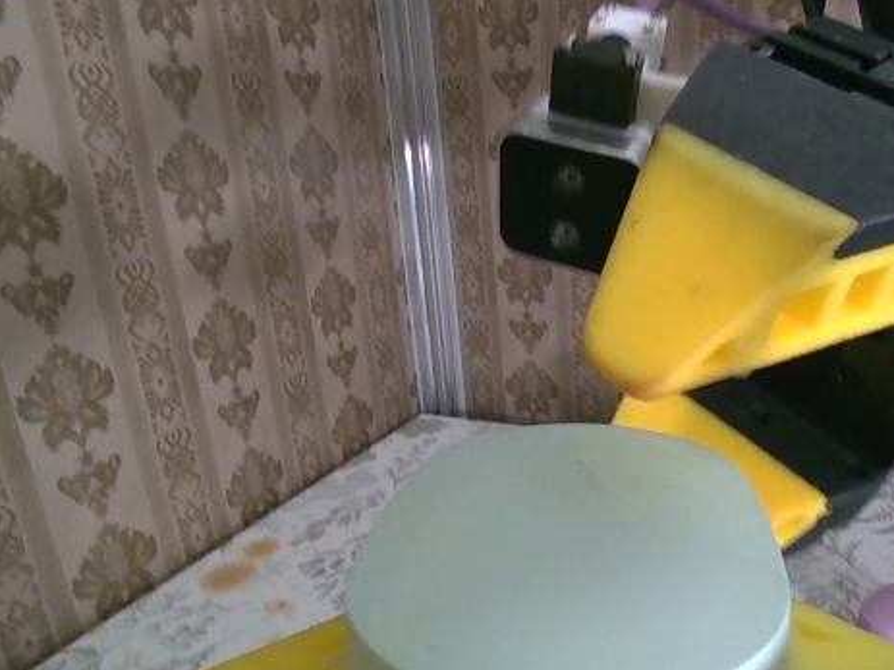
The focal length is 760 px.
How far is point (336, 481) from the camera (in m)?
0.73
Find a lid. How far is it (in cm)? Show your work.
Location: (568, 593)
Endpoints: (348, 615), (788, 615)
Size in the image = 788 - 348 = 440 px
Real size ≈ 3.6 cm
Distance from the camera = focal length × real size / size in the image = 760 × 3.6 / 440 = 6.2 cm
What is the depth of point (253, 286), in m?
0.66
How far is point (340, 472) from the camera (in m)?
0.75
